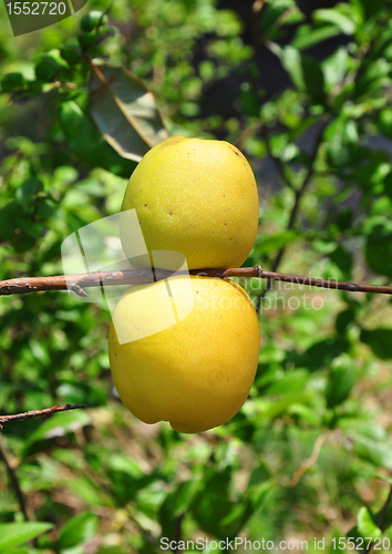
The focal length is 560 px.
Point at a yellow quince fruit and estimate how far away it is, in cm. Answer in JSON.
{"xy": [194, 203], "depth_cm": 16.4}
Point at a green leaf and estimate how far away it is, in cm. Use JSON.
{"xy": [124, 111], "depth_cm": 21.3}
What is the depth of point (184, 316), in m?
0.16
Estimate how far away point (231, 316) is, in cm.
16.5
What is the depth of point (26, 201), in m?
0.24
